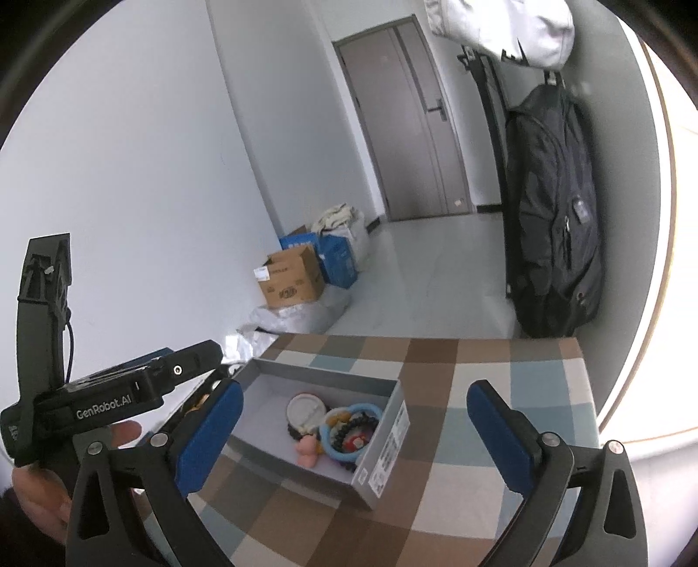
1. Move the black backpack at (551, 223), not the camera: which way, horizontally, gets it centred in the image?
left
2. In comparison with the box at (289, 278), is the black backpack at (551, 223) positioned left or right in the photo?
right
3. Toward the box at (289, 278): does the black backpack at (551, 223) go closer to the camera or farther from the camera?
farther
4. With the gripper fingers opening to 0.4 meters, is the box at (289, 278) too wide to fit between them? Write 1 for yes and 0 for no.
0
